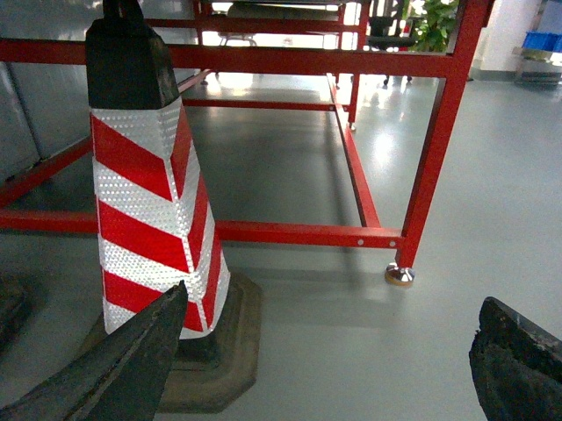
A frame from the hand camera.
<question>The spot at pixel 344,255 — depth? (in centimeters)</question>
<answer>103.6 cm.</answer>
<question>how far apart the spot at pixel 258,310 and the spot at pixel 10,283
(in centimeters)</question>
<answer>57.6 cm.</answer>
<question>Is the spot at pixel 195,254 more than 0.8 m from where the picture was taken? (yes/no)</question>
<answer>No.</answer>
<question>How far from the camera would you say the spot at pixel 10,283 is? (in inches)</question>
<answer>31.8 in.</answer>
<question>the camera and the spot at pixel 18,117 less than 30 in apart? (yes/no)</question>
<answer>No.</answer>
